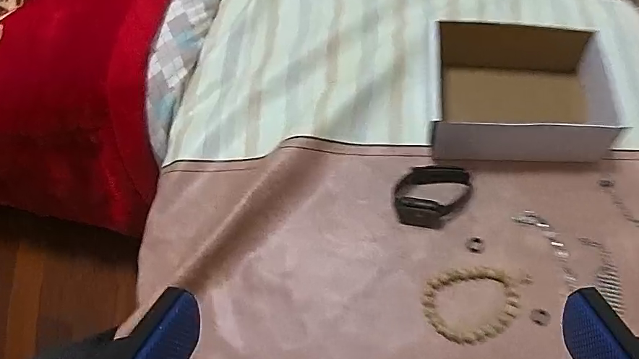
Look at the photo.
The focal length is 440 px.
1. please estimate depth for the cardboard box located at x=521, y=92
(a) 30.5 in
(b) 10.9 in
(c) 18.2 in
c
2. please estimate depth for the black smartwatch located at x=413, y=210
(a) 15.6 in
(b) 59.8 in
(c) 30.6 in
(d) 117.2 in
a
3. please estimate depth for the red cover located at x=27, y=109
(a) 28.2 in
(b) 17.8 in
b
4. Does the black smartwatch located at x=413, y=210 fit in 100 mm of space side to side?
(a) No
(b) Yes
b
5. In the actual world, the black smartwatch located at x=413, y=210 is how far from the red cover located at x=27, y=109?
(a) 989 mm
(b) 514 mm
b
